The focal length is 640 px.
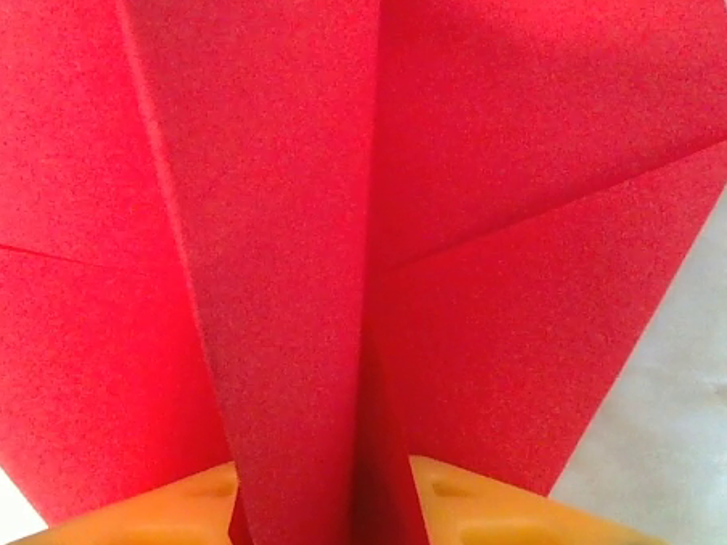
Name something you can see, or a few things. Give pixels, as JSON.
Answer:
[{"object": "bright red paper plane", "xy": [299, 176]}]

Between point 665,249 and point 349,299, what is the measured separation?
44mm

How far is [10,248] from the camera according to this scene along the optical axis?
84 mm

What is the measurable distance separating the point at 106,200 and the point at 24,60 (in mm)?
21

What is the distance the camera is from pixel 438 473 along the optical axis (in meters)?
0.083

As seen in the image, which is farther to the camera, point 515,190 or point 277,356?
point 515,190

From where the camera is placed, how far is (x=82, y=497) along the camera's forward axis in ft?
0.306

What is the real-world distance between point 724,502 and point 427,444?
0.044 metres

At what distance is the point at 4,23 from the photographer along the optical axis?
0.257 feet

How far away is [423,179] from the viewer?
83mm

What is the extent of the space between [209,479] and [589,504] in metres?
0.055

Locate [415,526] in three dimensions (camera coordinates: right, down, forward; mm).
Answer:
(6, 28, 71)

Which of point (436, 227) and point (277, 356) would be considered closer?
point (277, 356)

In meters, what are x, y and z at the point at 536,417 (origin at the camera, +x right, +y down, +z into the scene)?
(0.024, 0.020, 0.089)

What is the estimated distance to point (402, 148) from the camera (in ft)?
0.268

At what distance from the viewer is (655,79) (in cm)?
8.0

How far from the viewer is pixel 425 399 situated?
0.290ft
